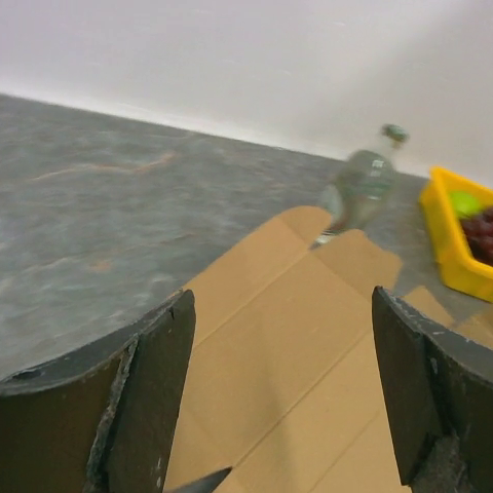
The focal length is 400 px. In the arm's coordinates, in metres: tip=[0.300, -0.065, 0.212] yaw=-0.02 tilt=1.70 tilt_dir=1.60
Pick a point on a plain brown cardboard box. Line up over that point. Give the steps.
Plain brown cardboard box: pixel (282, 405)
Spot straight below the gripper: (182, 478)
Offset right in the image ≈ 0.061 m
Offset up in the image ≈ 0.048 m
Image right, in the arm's axes = (cos(yaw), sin(yaw)) = (cos(-0.02), sin(-0.02)) = (1.000, -0.020)
Image up, in the arm's axes = (-sin(yaw), cos(yaw)) = (0.020, 1.000)
Move = offset right × image right + offset up × image up = 0.061 × (1.000, -0.020) + 0.048 × (0.020, 1.000) = (0.062, 0.047) m
New position = tip + move = (0.300, -0.065) + (0.062, 0.047) = (0.362, -0.018) m
Length of the move = √(0.062² + 0.047²) = 0.078 m
Lined up before moving (within 0.02 m)? 0.078 ≥ 0.02, so no
